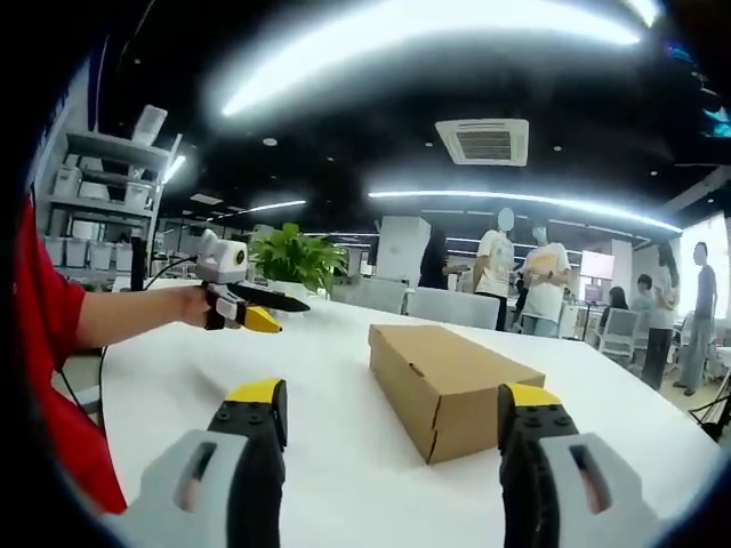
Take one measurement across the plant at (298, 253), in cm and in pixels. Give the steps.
True size ≈ 16.5 cm
Endpoints: (284, 281), (307, 236)
Size in pixels = √((307 − 284)² + (281 − 236)²) = 51 px
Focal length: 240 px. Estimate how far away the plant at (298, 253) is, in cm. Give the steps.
Distance = focal length × true size ÷ size in pixels = 240 × 16.5 ÷ 51 = 77.6 cm
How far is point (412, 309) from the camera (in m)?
1.17
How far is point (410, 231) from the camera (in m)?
4.92
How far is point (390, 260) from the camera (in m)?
4.89
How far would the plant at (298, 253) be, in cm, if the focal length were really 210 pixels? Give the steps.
Distance = focal length × true size ÷ size in pixels = 210 × 16.5 ÷ 51 = 67.9 cm
